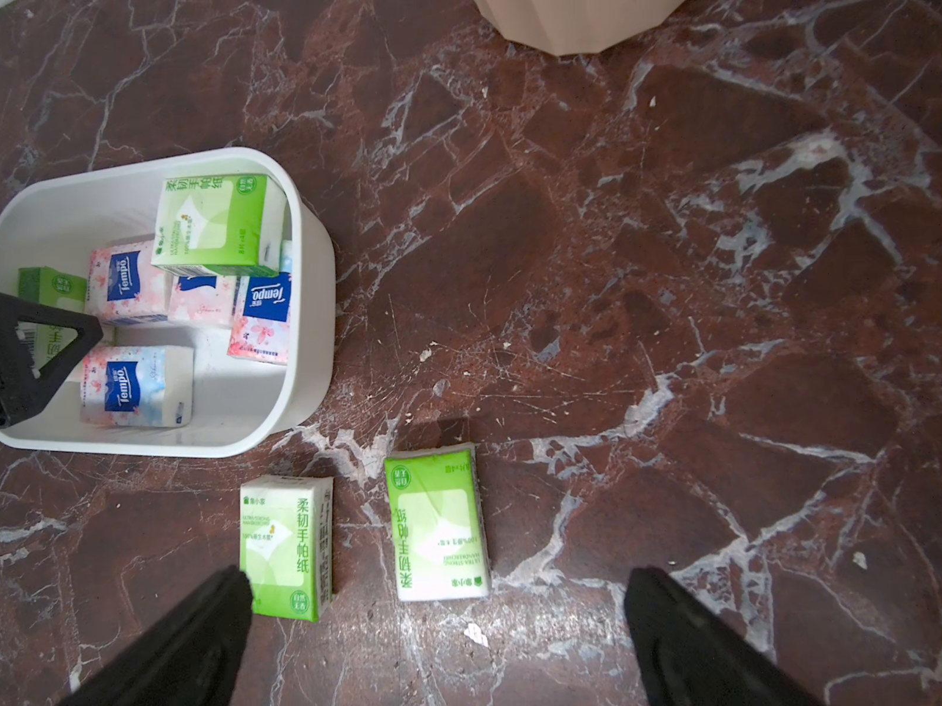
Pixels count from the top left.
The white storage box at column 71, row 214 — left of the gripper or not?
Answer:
Yes
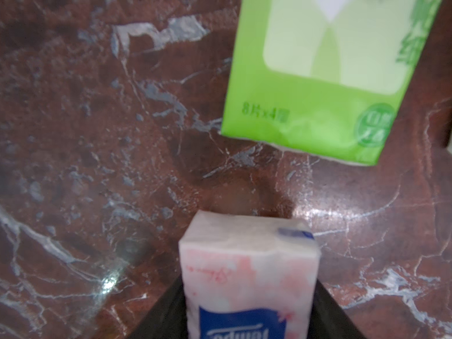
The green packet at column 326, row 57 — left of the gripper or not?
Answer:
No
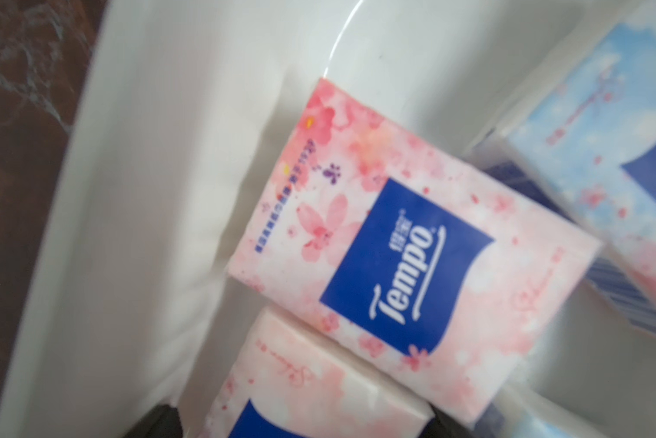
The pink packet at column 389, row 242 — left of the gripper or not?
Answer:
No
